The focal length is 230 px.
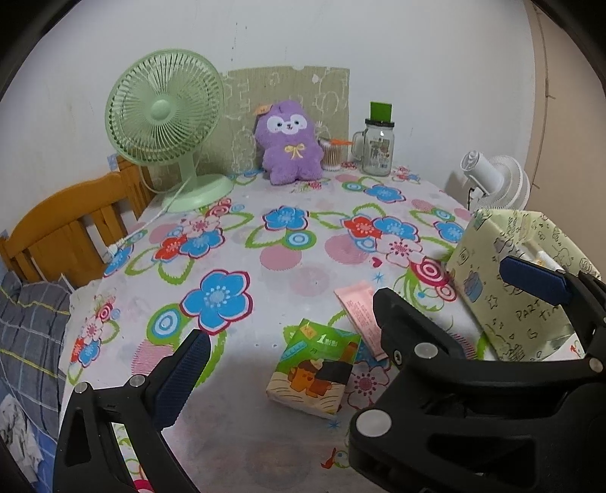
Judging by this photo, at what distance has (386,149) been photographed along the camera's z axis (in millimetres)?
478

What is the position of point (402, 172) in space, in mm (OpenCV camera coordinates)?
(262, -252, 561)

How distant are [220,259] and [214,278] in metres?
0.035

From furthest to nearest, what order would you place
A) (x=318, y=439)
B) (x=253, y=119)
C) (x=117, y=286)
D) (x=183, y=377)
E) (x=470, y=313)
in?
1. (x=253, y=119)
2. (x=117, y=286)
3. (x=470, y=313)
4. (x=318, y=439)
5. (x=183, y=377)

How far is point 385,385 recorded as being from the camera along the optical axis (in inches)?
6.53

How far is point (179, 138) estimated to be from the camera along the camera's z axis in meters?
0.305

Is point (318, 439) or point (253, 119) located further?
point (253, 119)

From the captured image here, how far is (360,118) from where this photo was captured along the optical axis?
0.550m

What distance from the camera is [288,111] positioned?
0.462m

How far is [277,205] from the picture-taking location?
40.7cm

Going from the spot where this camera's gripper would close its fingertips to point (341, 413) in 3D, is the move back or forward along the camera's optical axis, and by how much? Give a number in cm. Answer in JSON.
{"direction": "forward", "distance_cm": 2.0}

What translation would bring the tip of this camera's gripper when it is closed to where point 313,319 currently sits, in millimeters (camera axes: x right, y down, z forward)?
(7, 18, 91)

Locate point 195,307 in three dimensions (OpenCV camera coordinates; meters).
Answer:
(-0.121, 0.047, 0.233)

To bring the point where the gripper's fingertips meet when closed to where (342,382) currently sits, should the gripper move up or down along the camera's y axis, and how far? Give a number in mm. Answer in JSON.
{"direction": "down", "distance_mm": 48}

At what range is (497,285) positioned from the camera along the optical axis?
0.165 meters

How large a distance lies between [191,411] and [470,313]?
29.6cm

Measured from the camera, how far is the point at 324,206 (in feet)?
1.310

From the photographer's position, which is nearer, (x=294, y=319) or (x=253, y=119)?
(x=294, y=319)

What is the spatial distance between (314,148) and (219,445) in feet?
1.741

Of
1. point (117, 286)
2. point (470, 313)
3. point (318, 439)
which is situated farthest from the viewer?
point (117, 286)

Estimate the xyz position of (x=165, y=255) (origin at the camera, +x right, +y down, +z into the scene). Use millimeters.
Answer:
(-210, -14, 305)

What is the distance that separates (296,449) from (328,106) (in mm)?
676

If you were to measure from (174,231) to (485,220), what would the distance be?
442 mm

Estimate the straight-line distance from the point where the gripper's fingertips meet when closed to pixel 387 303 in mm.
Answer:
55

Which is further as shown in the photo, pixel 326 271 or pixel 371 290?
pixel 326 271

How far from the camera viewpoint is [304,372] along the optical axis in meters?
0.156

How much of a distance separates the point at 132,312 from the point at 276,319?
18.3 cm
